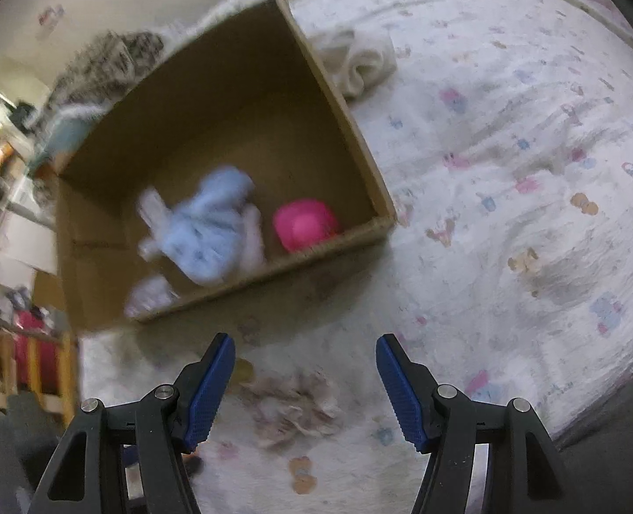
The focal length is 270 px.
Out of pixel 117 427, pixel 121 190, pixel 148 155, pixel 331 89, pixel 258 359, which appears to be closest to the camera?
pixel 117 427

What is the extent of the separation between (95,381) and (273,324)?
0.960 ft

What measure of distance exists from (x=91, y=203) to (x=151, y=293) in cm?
14.4

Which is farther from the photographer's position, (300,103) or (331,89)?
(300,103)

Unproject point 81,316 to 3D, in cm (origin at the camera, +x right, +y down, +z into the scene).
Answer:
(-22.8, 5.4, 18.4)

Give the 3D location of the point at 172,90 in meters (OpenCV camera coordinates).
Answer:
(-0.122, -0.146, 0.177)

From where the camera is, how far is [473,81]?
19.6 centimetres

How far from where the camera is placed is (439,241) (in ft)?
0.54

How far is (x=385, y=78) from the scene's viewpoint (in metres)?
0.24

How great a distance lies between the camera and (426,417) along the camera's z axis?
0.214 feet

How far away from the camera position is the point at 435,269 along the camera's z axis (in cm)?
15.7

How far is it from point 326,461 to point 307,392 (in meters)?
0.05

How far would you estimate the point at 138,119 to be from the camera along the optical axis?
0.618 feet

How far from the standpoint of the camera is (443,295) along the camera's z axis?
149 mm

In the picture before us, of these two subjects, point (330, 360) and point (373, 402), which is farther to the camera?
point (330, 360)

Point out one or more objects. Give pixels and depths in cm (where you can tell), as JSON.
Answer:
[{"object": "folded white cloth", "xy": [362, 65], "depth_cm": 21.5}, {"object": "brown scrunchie", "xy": [292, 406], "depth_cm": 14.9}, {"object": "cardboard box", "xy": [340, 111], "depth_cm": 11.8}, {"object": "clear packet", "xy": [150, 294]}, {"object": "pink toy", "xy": [305, 224], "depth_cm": 17.7}, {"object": "blue fluffy cloth", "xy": [208, 228], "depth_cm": 18.1}]

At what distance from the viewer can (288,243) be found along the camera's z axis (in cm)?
19.5

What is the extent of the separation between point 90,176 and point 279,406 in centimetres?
31.1
